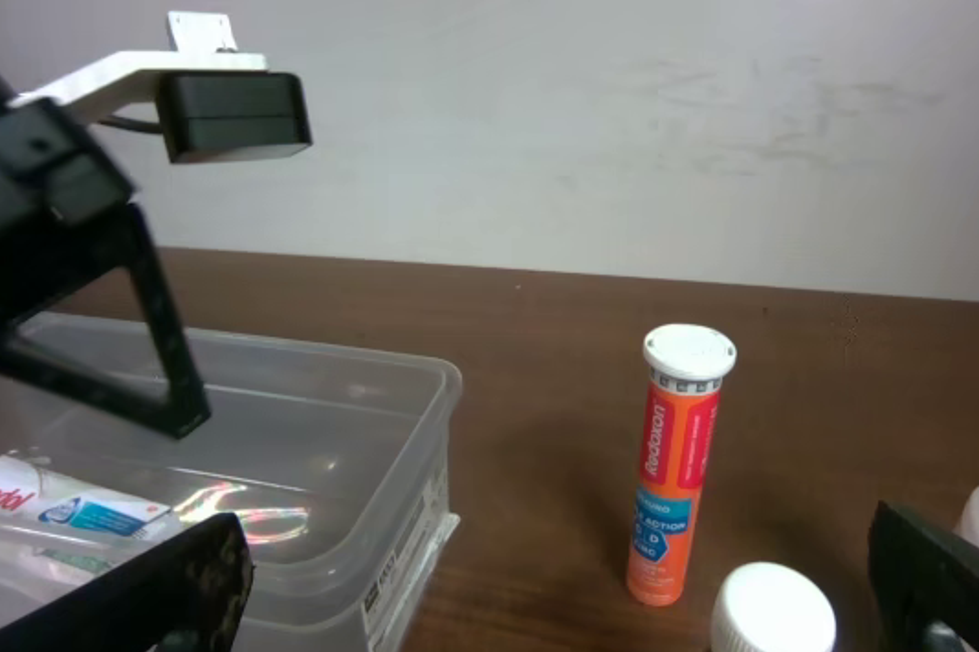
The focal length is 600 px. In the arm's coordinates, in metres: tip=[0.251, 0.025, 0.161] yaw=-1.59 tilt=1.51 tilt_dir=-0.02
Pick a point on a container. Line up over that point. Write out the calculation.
Container: at (690, 354)
Spot straight below the gripper: below the picture
Offset right in the picture ≈ 0.057 m
Offset up in the picture ≈ 0.122 m
Picture right, in the arm's axes = (cos(yaw), sin(yaw)) = (cos(-1.59), sin(-1.59)) = (-0.019, -1.000)
Picture up, in the arm's axes = (-sin(yaw), cos(yaw)) = (1.000, -0.019)
Move = offset right · picture right + offset up · picture up = 0.057 · (-0.019, -1.000) + 0.122 · (1.000, -0.019) = (0.121, -0.059) m
Goal = tip + move = (0.251, 0.025) + (0.121, -0.059) = (0.372, -0.034) m
Distance to move = √(0.121² + (-0.059)²) = 0.135 m
Lined up before the move (within 0.02 m)? 0.135 ≥ 0.02, so no
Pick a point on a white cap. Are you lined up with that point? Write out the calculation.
White cap: at (770, 614)
Spot straight below the gripper: below the picture
Offset right in the picture ≈ 0.060 m
Offset up in the picture ≈ 0.032 m
Picture right, in the arm's axes = (cos(yaw), sin(yaw)) = (cos(-1.59), sin(-1.59)) = (-0.019, -1.000)
Picture up, in the arm's axes = (-sin(yaw), cos(yaw)) = (1.000, -0.019)
Move = offset right · picture right + offset up · picture up = 0.060 · (-0.019, -1.000) + 0.032 · (1.000, -0.019) = (0.031, -0.061) m
Goal = tip + move = (0.251, 0.025) + (0.031, -0.061) = (0.282, -0.036) m
Distance to move = √(0.031² + (-0.061)²) = 0.068 m
Lined up (within 0.02 m)? 0.068 ≥ 0.02, so no
